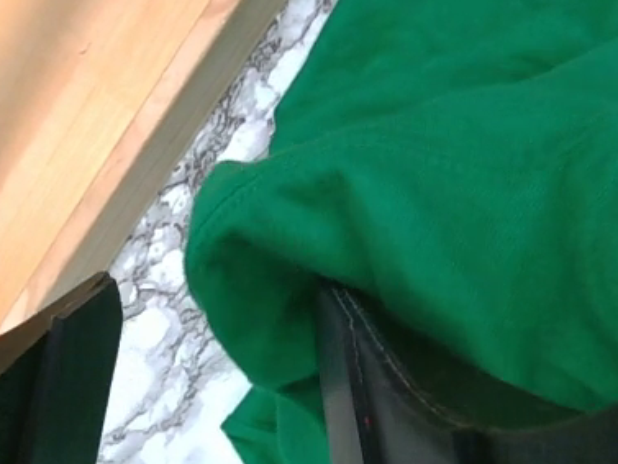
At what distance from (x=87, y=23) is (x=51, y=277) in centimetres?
18.0

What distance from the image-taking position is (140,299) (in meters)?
0.418

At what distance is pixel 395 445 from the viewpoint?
0.256 ft

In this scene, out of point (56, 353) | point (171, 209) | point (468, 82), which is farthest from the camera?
point (171, 209)

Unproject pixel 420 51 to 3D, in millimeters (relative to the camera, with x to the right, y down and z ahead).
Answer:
(64, -105, 376)

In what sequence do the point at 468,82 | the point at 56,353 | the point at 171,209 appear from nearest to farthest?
the point at 56,353 → the point at 468,82 → the point at 171,209

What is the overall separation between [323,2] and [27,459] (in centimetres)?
36.1

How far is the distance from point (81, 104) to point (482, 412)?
41.0 centimetres

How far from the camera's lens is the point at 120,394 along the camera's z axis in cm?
42.0

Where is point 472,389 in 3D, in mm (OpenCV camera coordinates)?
(20, 19, 82)

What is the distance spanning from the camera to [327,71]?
0.384 m

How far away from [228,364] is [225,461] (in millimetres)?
60

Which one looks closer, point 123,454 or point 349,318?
point 349,318

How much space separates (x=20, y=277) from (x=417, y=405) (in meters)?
0.418

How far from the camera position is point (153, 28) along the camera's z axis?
1.365 ft

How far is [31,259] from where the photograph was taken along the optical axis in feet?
1.418

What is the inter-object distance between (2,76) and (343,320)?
41.8 cm

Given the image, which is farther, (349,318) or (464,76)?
(464,76)

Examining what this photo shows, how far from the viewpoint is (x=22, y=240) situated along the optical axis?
1.425 feet

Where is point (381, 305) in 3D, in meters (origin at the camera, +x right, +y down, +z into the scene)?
(0.014, 0.014, 0.129)

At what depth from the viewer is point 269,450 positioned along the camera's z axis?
1.249 feet

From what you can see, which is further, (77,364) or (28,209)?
(28,209)

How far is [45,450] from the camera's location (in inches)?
3.58
